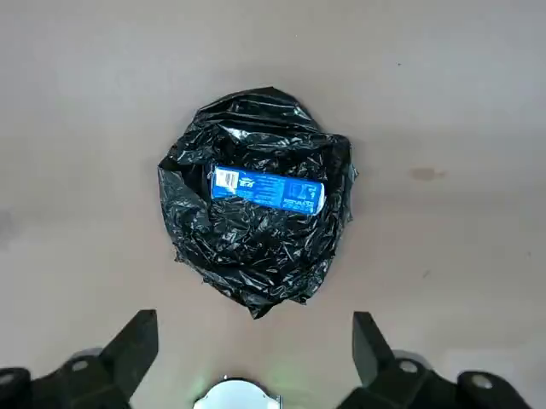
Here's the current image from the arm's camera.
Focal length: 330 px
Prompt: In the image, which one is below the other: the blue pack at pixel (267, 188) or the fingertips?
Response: The fingertips.

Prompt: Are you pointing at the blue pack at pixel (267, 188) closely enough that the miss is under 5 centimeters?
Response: Yes.

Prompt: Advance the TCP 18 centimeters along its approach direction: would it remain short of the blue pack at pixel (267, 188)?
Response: Yes.

